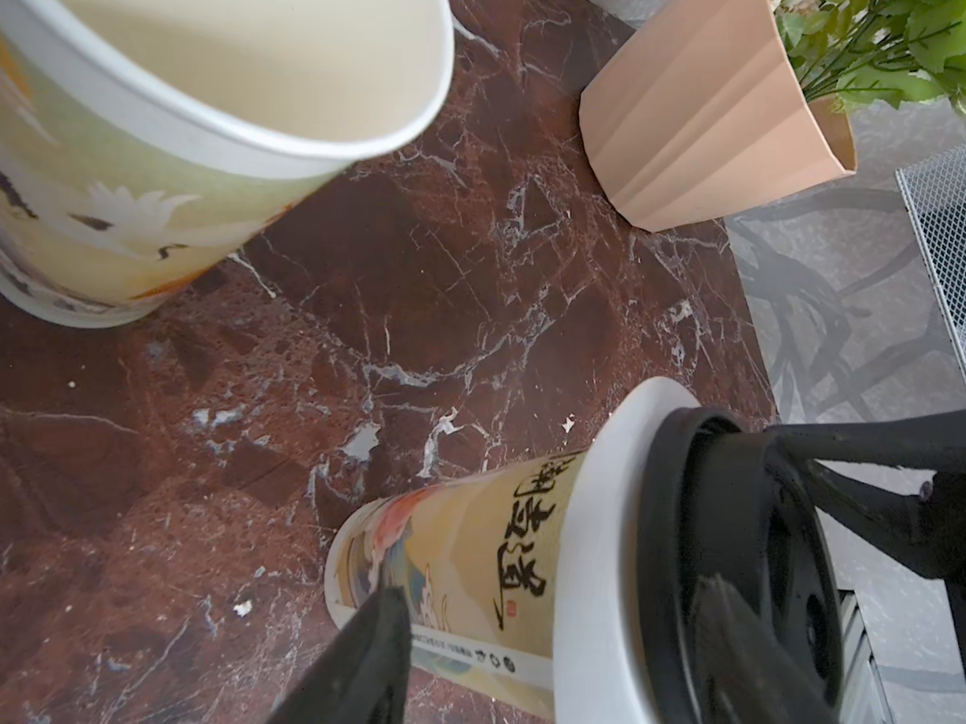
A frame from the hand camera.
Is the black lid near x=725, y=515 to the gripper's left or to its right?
My answer: right.
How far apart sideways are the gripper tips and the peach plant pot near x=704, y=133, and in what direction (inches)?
Roughly 4.6 in right.
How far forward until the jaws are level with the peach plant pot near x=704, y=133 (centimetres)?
The peach plant pot near x=704, y=133: 35.6 cm.
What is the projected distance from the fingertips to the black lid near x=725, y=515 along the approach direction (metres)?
Close to 0.027 m.
